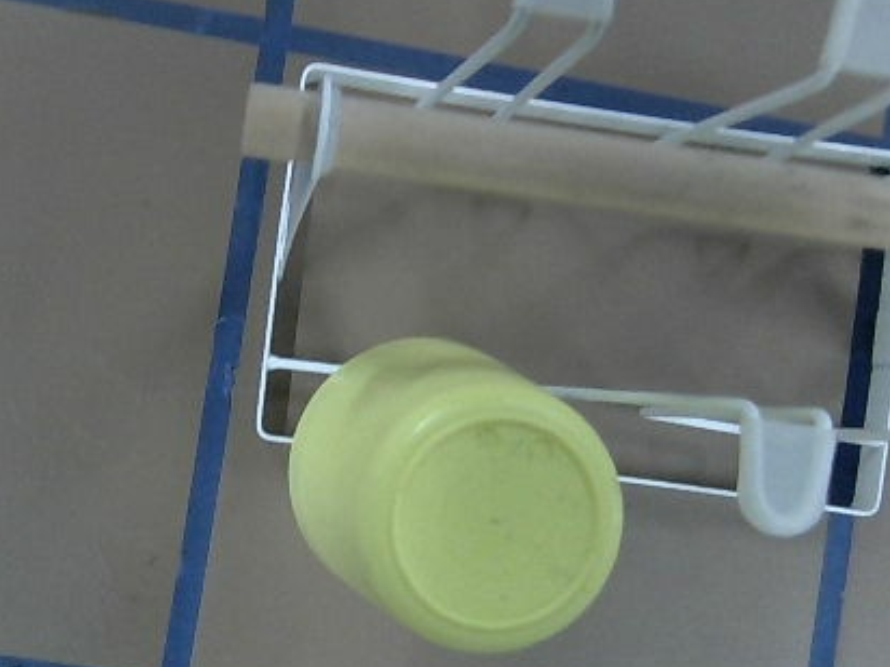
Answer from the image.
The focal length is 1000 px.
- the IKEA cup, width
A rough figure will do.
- 2 inches, roughly.
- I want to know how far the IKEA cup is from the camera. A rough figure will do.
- Roughly 8 inches from the viewpoint.
